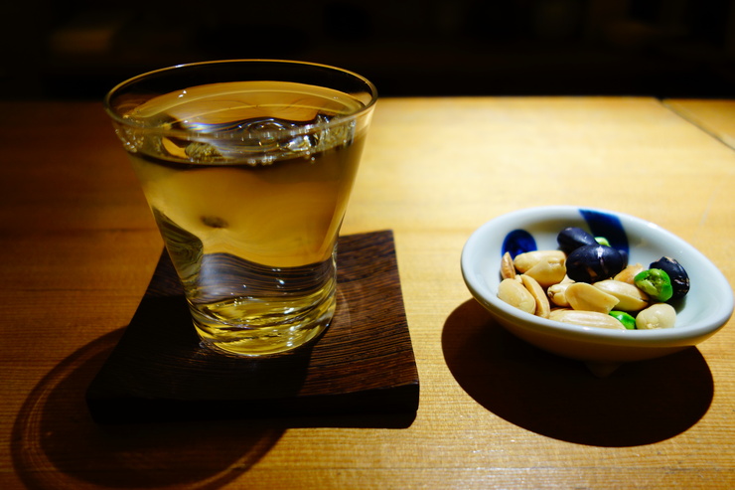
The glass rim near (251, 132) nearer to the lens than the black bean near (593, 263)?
yes
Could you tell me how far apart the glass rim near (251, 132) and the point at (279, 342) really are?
2.4 inches
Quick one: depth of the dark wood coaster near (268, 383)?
8.4 inches
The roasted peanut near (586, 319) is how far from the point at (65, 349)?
5.9 inches
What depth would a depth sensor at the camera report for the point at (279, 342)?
9.0 inches
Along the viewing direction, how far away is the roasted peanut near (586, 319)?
8.6 inches
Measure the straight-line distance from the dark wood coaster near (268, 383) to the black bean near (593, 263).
4.0 inches
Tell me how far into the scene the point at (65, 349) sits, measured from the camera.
9.3 inches
